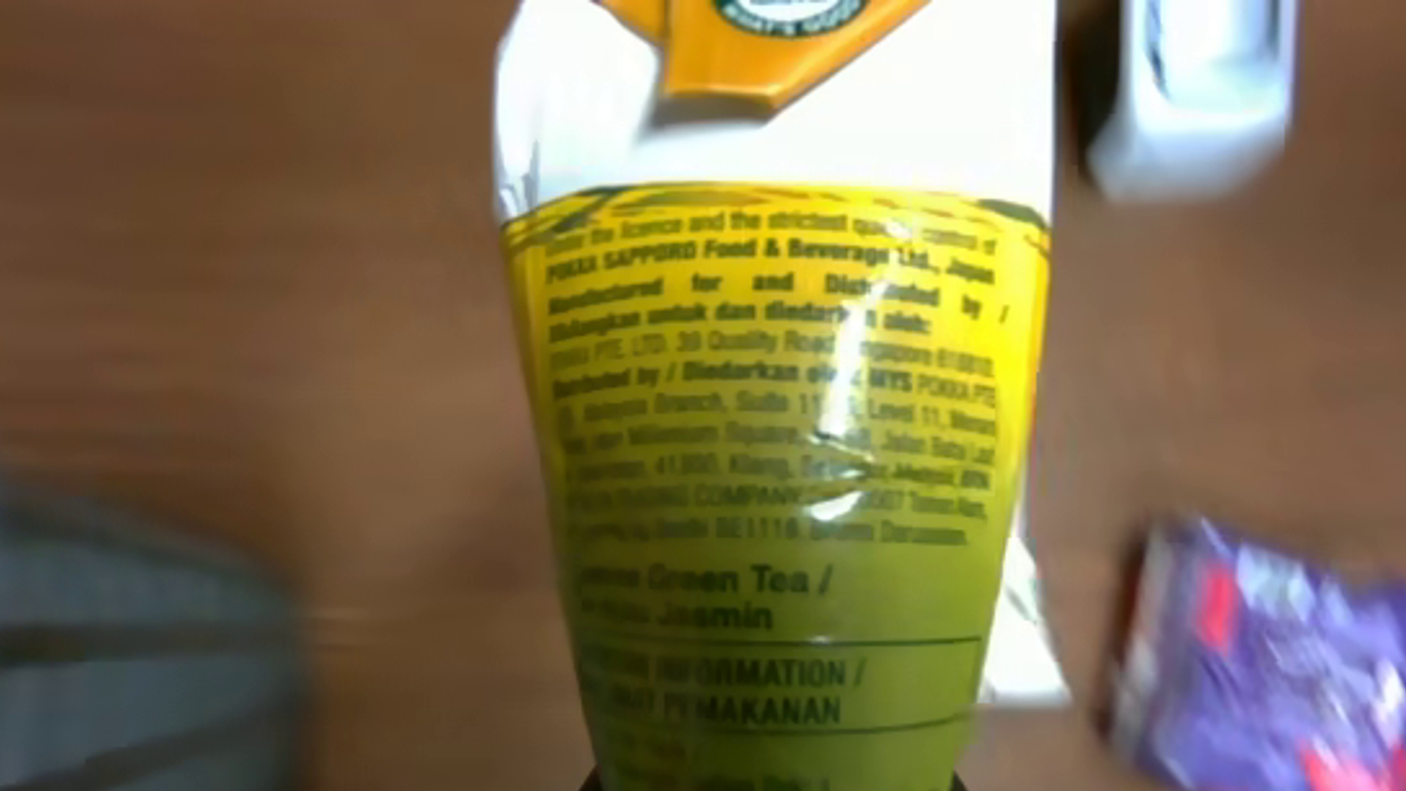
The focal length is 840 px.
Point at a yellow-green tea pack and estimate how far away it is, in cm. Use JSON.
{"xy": [786, 389], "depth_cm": 5.8}
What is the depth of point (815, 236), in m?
0.059
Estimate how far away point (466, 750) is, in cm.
40.5
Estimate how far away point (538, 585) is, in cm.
41.9
